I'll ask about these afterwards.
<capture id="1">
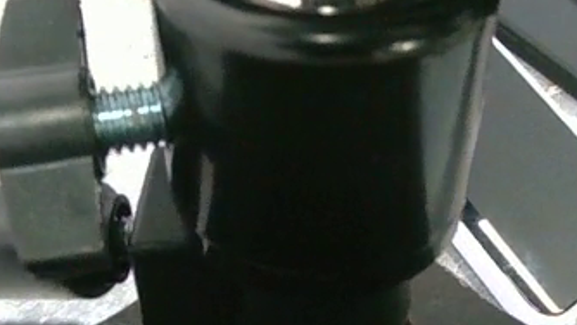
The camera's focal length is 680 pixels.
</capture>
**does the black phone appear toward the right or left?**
right

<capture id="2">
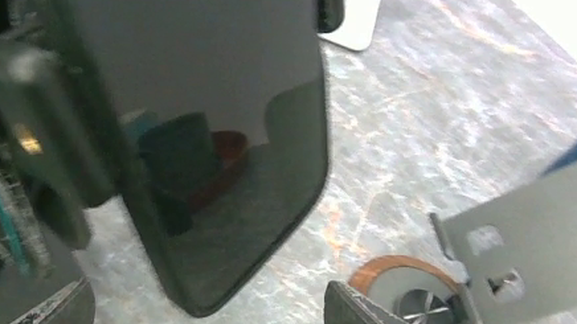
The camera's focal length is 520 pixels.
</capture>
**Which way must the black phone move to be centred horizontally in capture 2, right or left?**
right

